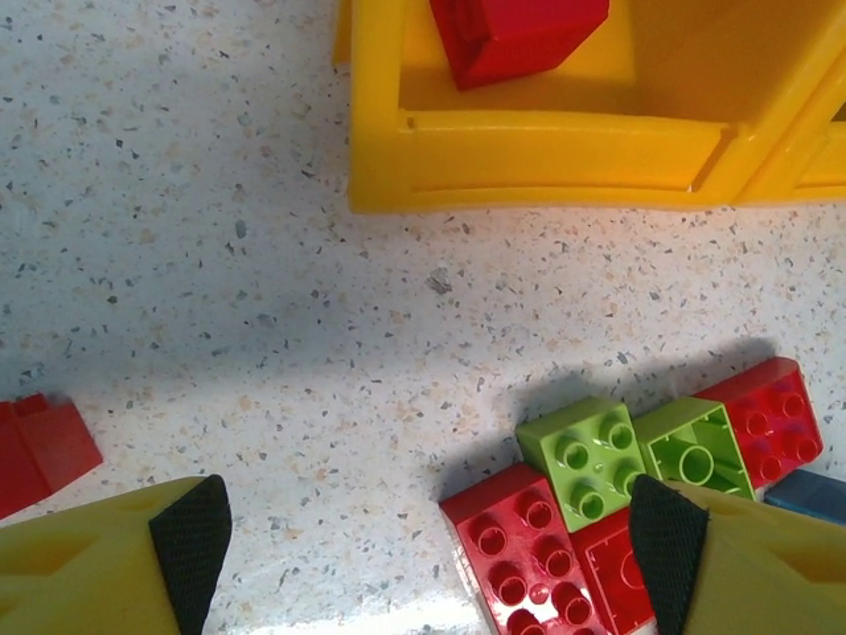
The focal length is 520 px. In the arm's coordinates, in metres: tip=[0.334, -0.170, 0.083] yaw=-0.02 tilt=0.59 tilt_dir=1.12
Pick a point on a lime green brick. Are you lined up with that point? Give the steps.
Lime green brick: at (583, 443)
Going straight down, the gripper lands at: (370, 437)
Gap right in the image: about 0.060 m
Gap up in the image: about -0.001 m
Image right, in the arm's axes = (cos(yaw), sin(yaw)) = (cos(-0.02), sin(-0.02)) = (1.000, -0.020)
Image up, in the arm's axes = (-sin(yaw), cos(yaw)) = (0.020, 1.000)
Move = gap right * image right + gap up * image up = 0.060 * (1.000, -0.020) + (-0.001) * (0.020, 1.000) = (0.060, -0.002) m
New position = tip + move = (0.334, -0.170) + (0.060, -0.002) = (0.394, -0.172) m
Distance to move = sqrt(0.060^2 + (-0.002)^2) = 0.060 m
Lined up (within 0.02 m)? 0.060 >= 0.02, so no
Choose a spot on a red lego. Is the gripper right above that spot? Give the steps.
Red lego: at (768, 404)
Going straight down, the gripper lands at: (370, 437)
Gap right in the image: about 0.135 m
Gap up in the image: about 0.009 m
Image right, in the arm's axes = (cos(yaw), sin(yaw)) = (cos(-0.02), sin(-0.02)) = (1.000, -0.020)
Image up, in the arm's axes = (-sin(yaw), cos(yaw)) = (0.020, 1.000)
Move = gap right * image right + gap up * image up = 0.135 * (1.000, -0.020) + 0.009 * (0.020, 1.000) = (0.135, 0.006) m
New position = tip + move = (0.334, -0.170) + (0.135, 0.006) = (0.469, -0.164) m
Distance to move = sqrt(0.135^2 + 0.006^2) = 0.135 m
Lined up (within 0.02 m)? 0.135 >= 0.02, so no
